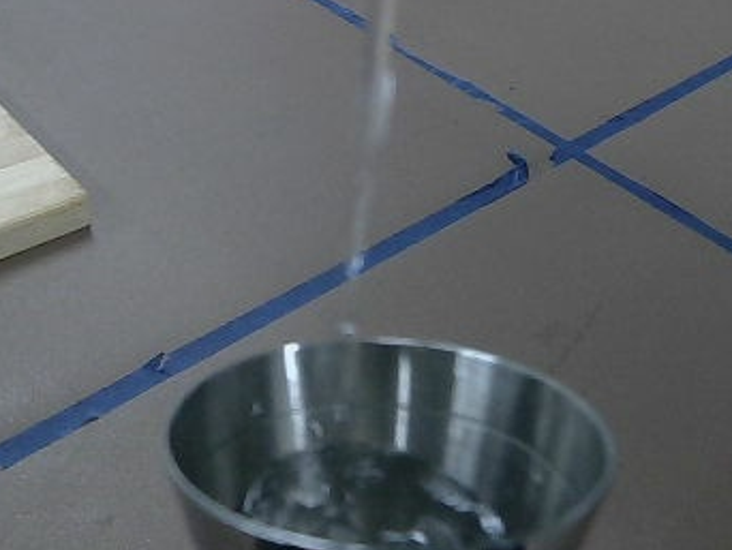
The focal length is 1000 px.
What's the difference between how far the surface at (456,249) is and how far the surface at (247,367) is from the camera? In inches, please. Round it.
13 inches
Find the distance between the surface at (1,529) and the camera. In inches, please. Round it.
12 inches
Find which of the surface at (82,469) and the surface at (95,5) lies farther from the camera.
The surface at (95,5)
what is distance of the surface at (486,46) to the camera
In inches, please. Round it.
24 inches
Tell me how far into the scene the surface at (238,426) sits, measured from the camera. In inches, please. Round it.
5 inches
